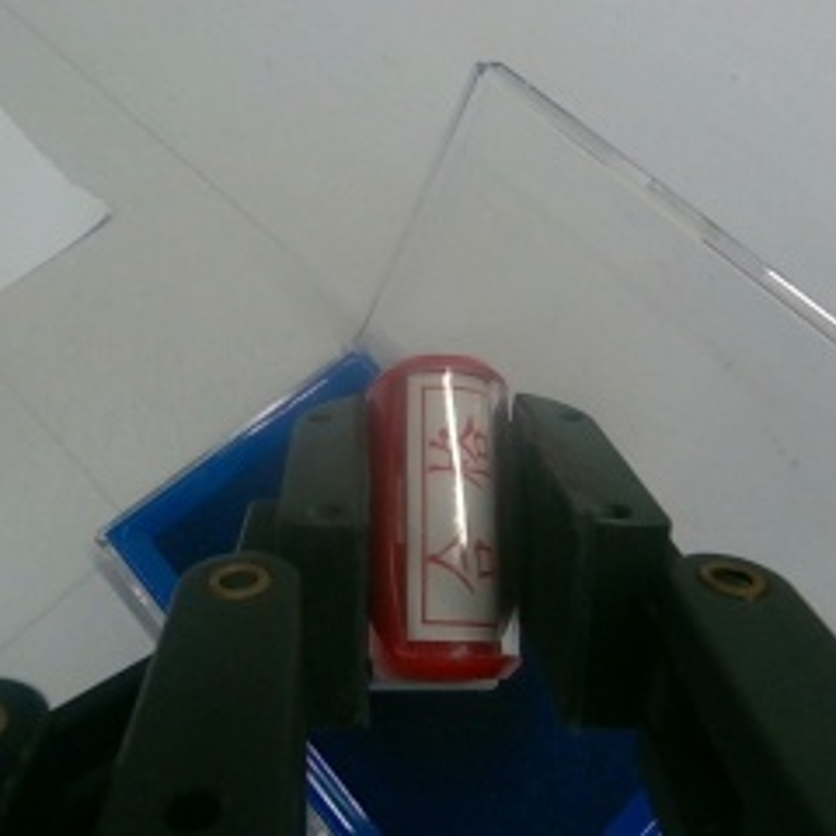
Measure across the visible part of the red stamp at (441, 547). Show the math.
Real size ~ 4.0 cm
Edges: (439, 356), (444, 684)
Apparent size = sqrt((444 - 439)**2 + (684 - 356)**2) = 328 px
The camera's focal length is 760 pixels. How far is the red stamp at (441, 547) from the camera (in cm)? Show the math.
Depth = focal length * real size / apparent size = 760 * 4.0 / 328 = 9.3 cm
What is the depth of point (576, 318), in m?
0.24
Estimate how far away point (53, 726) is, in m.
0.06
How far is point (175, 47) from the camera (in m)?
0.28
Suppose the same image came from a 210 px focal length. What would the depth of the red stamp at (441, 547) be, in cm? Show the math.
Depth = focal length * real size / apparent size = 210 * 4.0 / 328 = 2.6 cm
